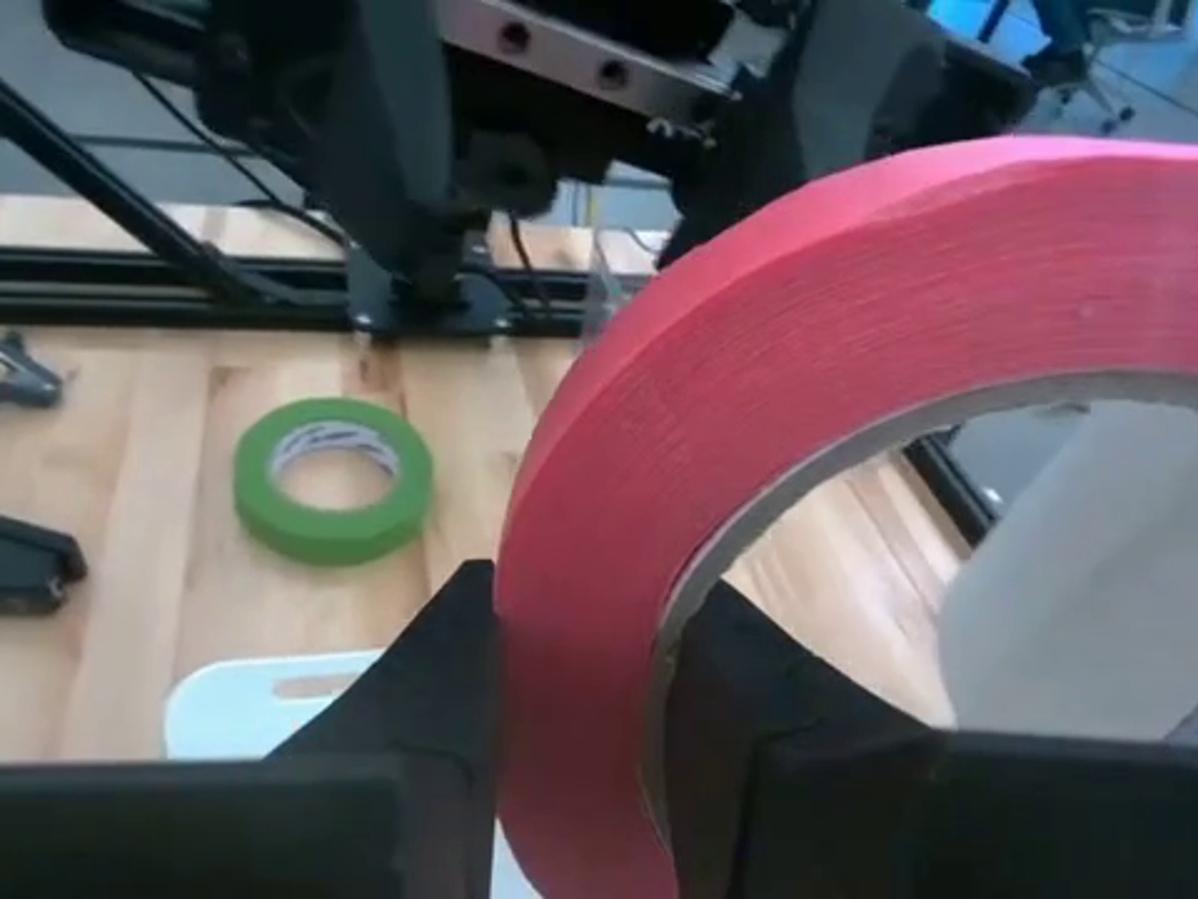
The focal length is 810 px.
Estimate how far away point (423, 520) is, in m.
0.496
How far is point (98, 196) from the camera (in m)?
0.520
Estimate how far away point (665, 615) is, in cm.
8.5
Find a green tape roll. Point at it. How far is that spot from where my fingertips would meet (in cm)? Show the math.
Where the fingertips would meet: pixel (562, 594), depth ≈ 10.9 cm
Green tape roll: pixel (318, 535), depth ≈ 46.1 cm
Ahead = object depth - fingertip depth = 46.1 - 10.9 = 35.2 cm
Right of the fingertips ≈ -10.5 cm
Down from the fingertips ≈ 2.7 cm
Distance = sqrt(ahead^2 + right^2 + down^2) = sqrt(35.2^2 + (-10.5)^2 + 2.7^2) = 36.8 cm
